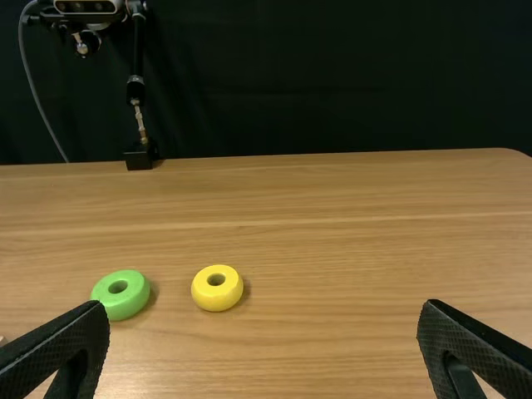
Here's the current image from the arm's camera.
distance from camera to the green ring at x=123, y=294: 29 cm
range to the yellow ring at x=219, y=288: 30 cm
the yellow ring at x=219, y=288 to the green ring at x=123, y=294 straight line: 9 cm
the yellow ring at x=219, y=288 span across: 5 cm
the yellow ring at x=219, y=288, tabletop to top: 2 cm
